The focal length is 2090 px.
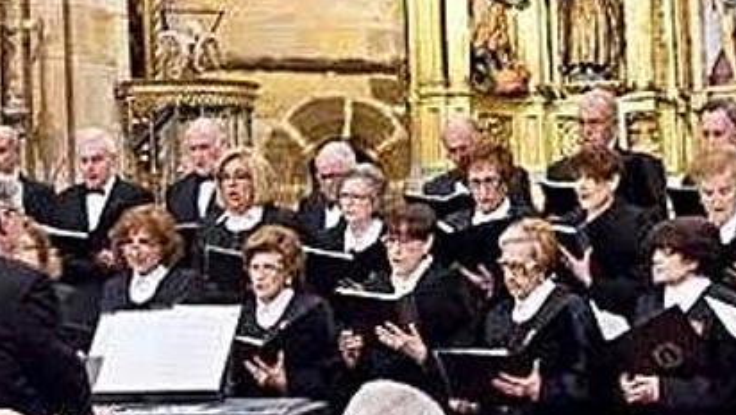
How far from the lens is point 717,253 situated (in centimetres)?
620

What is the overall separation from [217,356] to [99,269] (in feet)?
6.47

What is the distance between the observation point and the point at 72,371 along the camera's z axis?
5726 mm

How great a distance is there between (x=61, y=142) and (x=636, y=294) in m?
6.34

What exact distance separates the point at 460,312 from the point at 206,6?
35.9 ft

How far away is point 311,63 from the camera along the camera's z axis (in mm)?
17551

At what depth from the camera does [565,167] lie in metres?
7.67

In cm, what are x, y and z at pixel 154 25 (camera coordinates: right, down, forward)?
(-175, -149, 1715)

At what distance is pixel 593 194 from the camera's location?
23.0 ft

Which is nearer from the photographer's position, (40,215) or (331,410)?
(331,410)

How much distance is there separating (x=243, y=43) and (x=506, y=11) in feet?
8.39

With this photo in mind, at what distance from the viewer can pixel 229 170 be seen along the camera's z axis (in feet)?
24.7

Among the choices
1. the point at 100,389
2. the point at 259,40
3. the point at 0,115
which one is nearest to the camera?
the point at 100,389

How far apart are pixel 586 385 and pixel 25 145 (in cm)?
671

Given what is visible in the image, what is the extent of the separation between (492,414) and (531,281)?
0.47 metres

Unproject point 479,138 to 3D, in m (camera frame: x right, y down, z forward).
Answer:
(0.41, -0.25, 7.70)

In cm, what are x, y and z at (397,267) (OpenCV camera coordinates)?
(9, 19, 672)

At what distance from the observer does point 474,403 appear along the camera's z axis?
6.43m

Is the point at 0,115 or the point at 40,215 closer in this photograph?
the point at 40,215

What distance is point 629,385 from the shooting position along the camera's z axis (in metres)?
6.11

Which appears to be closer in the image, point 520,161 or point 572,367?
point 572,367

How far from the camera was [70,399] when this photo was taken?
18.8ft

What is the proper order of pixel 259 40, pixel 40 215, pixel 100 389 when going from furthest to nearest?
pixel 259 40 > pixel 40 215 > pixel 100 389
